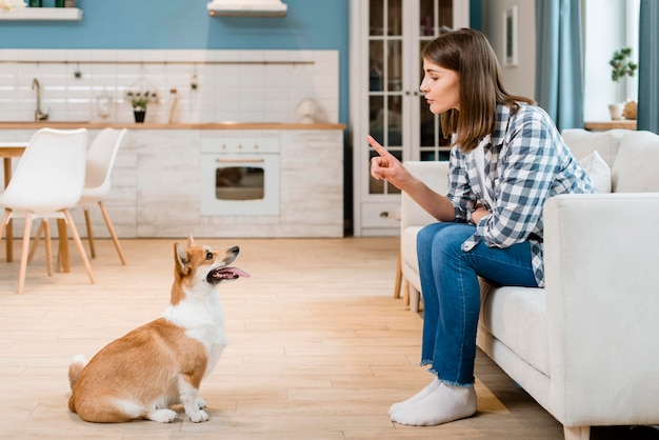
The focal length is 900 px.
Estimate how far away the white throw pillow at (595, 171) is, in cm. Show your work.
Opposite edges: (588, 154), (610, 192)
Actual span ≈ 13.8 cm
Span in the image = sqrt((610 - 588)^2 + (192 - 154)^2) = 44 px
Distance = focal length * actual span / span in the image = 900 * 13.8 / 44 = 282.3 cm
